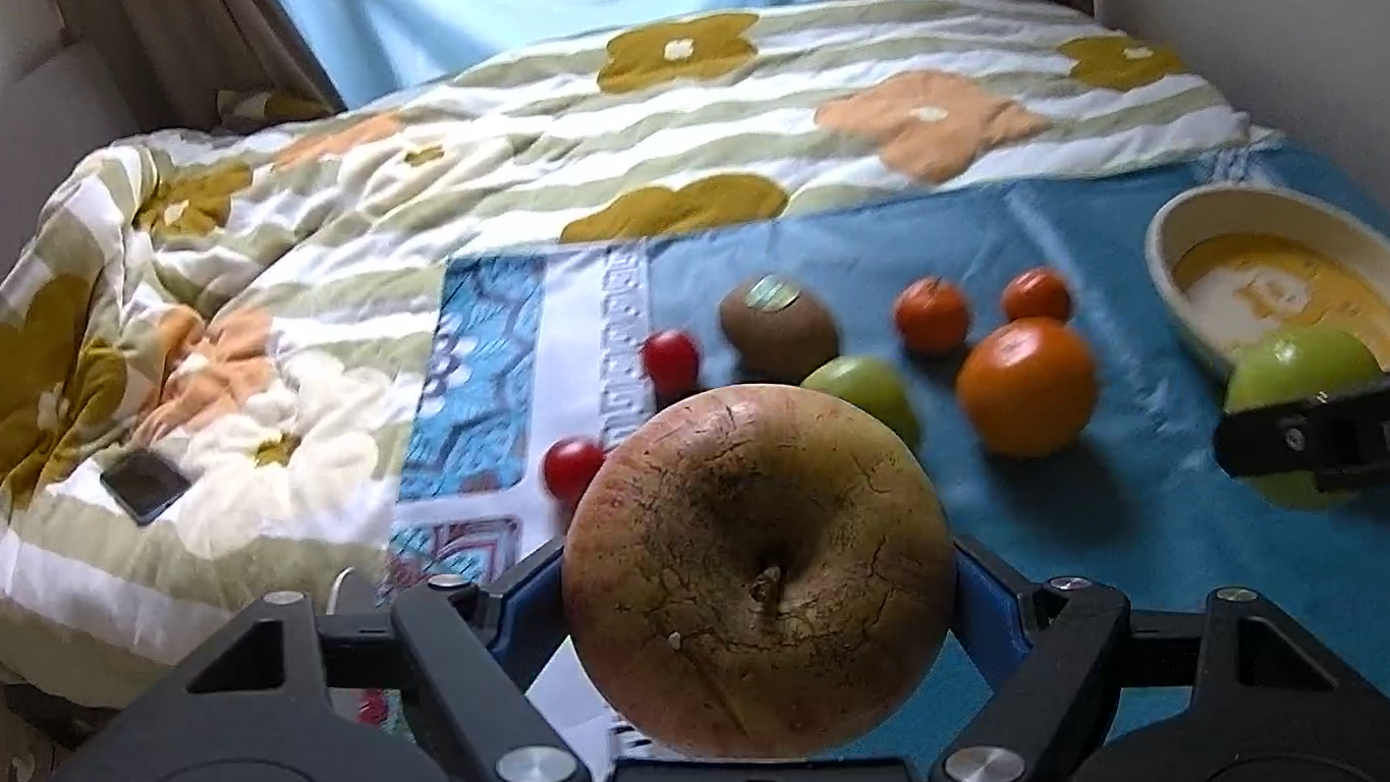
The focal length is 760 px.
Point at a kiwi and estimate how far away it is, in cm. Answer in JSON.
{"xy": [782, 334], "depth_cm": 35.1}
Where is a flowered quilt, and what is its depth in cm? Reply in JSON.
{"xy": [222, 301], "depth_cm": 85.0}
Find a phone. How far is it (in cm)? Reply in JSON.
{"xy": [143, 481], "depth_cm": 62.0}
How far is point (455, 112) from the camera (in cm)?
111.9
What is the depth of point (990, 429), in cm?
30.5
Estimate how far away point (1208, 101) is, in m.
0.88
